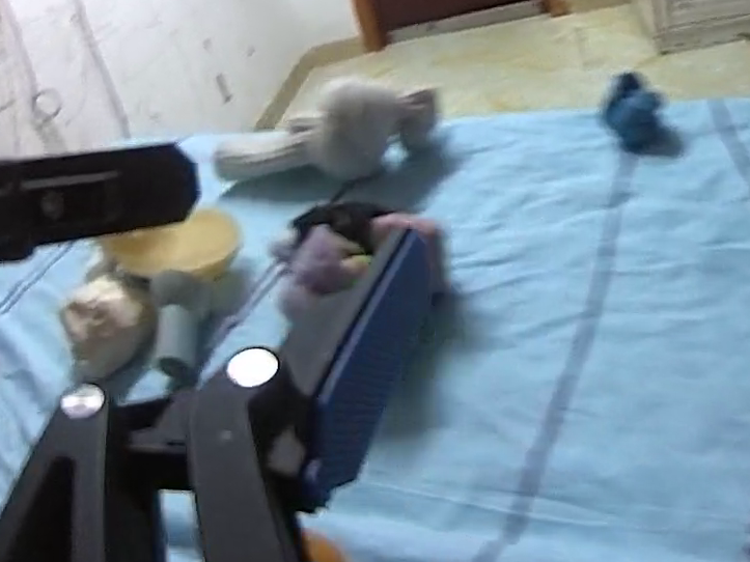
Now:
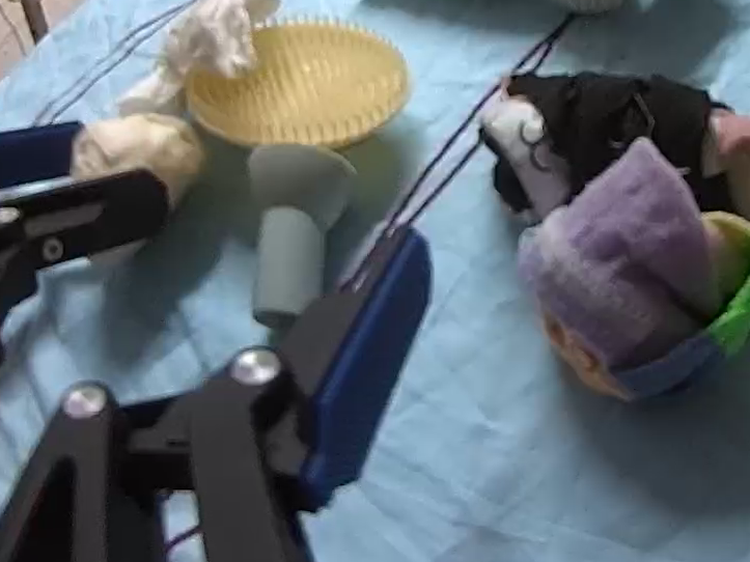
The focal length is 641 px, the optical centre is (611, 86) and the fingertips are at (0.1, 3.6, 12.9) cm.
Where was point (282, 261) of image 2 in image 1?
[172, 334]
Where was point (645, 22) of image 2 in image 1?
[394, 179]
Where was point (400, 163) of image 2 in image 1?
[242, 283]
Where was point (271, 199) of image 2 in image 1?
[163, 301]
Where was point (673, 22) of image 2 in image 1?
[412, 176]
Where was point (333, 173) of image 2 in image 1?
[197, 285]
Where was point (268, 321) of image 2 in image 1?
[165, 366]
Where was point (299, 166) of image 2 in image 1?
[176, 282]
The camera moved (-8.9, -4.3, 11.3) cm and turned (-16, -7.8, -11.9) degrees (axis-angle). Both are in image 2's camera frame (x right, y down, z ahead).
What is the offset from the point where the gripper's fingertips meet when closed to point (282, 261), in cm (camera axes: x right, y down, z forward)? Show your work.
In image 1: (172, 334)
Lens distortion: too large to triangulate
Depth by eye ≈ 14.6 cm
Right of the camera ≈ -8.5 cm
Down from the camera ≈ 4.5 cm
Offset = (right, down, depth) − fingertips = (-8.5, 4.5, 14.6) − (0.1, 3.6, 12.9) = (-8.6, 0.9, 1.7) cm
Between the fingers? no
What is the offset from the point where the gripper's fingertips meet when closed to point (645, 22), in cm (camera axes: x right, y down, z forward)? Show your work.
In image 1: (394, 179)
Lens distortion: too large to triangulate
Depth by eye ≈ 24.6 cm
Right of the camera = (x − centre x) × depth / focal length = (645 − 611) × 24.6 / 641 = 1.3 cm
Down from the camera = (y − centre y) × depth / focal length = (22 − 86) × 24.6 / 641 = -2.5 cm
Offset = (right, down, depth) − fingertips = (1.3, -2.5, 24.6) − (0.1, 3.6, 12.9) = (1.2, -6.1, 11.7) cm
Between the fingers? no
